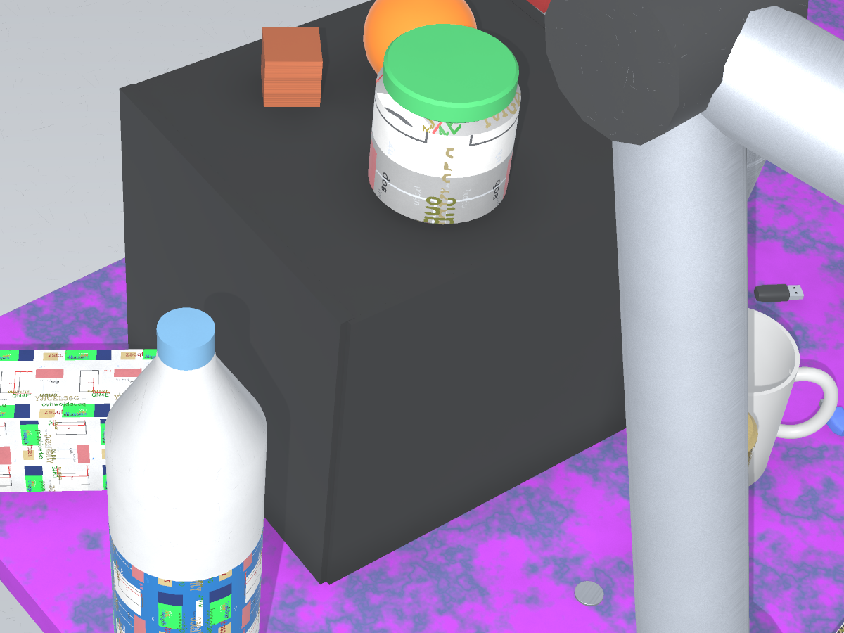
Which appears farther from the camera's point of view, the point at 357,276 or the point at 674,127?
the point at 357,276

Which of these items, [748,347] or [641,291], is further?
[748,347]

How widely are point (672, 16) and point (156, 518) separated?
0.44 m

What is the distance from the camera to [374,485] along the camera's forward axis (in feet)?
3.92

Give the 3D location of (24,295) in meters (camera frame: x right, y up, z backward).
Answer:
(-0.564, 0.029, -2.661)

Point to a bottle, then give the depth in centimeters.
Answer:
(186, 489), 98.7 centimeters

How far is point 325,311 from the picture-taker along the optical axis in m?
1.08

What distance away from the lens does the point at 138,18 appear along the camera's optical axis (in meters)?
3.15

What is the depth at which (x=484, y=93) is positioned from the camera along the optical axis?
1.08 m

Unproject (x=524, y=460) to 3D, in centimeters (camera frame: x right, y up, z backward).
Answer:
(7.1, -10.0, -129.9)

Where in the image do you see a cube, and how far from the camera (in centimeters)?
[291,67], 118.2 centimeters

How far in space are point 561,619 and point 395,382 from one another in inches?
8.58

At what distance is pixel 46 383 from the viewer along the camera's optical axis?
1.25m

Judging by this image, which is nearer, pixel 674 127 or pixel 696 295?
pixel 674 127

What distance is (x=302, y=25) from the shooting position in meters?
1.27

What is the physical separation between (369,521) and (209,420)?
265 millimetres

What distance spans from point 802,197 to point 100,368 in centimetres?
63.0

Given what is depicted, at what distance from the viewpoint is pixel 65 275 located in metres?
2.70

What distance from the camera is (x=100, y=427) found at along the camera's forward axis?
123.4cm
